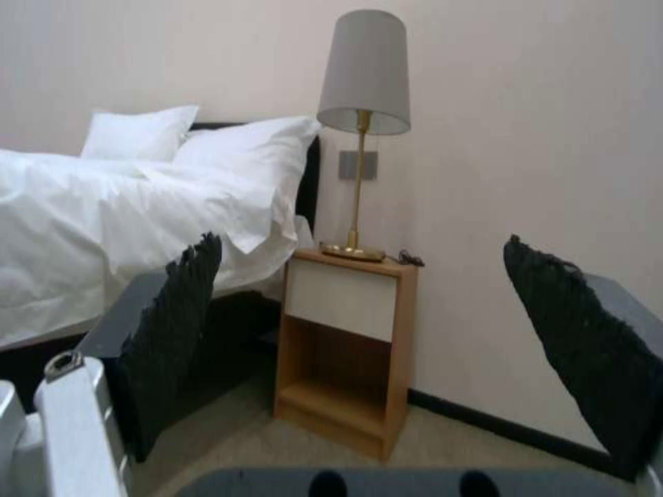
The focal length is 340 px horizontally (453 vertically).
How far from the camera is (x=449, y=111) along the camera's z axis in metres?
1.297

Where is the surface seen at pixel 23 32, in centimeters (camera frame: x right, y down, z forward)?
(-220.9, -116.8, 240.3)

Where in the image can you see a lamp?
[362, 76]

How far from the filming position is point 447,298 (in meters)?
1.288

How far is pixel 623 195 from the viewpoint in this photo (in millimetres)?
1073

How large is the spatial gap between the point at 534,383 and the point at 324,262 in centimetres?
81.2

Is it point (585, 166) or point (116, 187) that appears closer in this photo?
point (116, 187)

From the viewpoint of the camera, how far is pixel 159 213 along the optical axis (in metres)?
0.737

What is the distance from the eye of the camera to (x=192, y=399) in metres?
1.159

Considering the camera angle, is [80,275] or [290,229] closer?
[80,275]

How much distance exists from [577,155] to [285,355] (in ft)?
3.654

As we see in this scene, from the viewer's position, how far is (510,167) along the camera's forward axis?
120.8 centimetres

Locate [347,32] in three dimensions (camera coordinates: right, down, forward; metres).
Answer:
(0.049, -0.513, 1.050)

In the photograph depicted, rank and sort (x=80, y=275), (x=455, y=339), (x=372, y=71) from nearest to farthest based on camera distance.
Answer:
(x=80, y=275)
(x=372, y=71)
(x=455, y=339)

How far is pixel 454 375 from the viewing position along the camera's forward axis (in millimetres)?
1272

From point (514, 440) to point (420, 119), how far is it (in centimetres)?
96.1

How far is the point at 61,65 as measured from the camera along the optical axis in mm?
2245

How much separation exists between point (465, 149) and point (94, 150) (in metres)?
1.795
